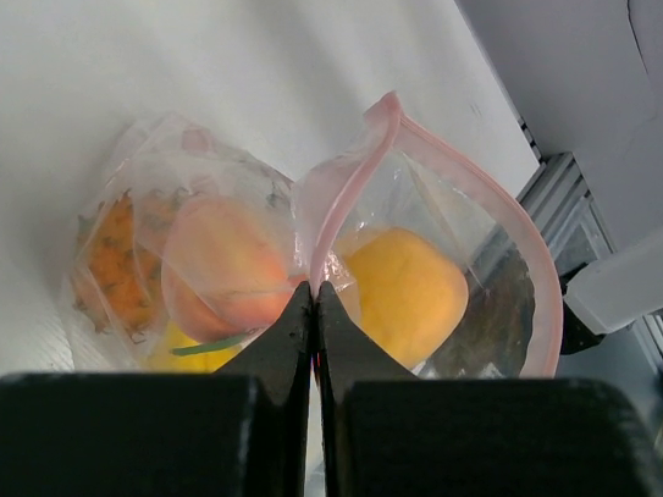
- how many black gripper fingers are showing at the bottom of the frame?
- Two
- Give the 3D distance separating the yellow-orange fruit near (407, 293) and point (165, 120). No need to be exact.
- 27 centimetres
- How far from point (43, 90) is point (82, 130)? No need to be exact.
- 4 centimetres
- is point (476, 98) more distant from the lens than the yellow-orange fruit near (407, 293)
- yes
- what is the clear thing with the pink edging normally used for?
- It's a resealable bag, used for storing and carrying small items.
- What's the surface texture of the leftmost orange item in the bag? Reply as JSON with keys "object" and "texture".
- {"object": "leftmost orange item in the bag", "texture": "bumpy with small spiky points"}
